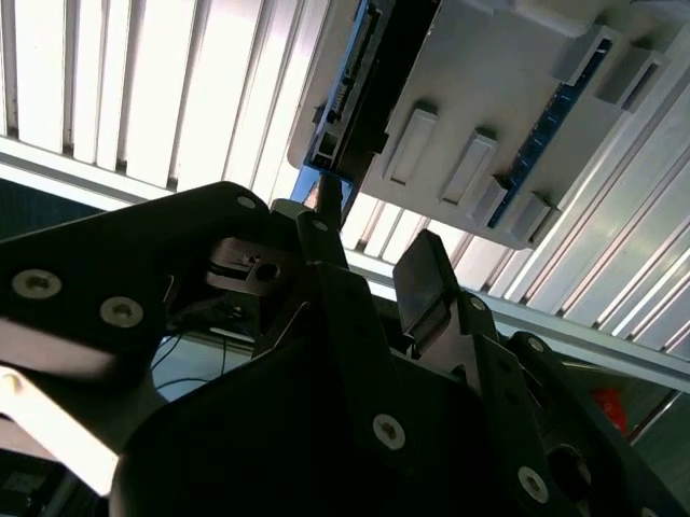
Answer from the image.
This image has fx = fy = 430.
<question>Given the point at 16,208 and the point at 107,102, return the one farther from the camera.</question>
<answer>point at 16,208</answer>
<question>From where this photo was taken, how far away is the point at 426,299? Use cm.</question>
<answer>13.8</answer>
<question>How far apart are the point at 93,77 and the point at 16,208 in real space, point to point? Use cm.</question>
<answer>126.5</answer>
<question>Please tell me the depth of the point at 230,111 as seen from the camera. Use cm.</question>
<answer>30.5</answer>
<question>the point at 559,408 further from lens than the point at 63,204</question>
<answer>No.</answer>
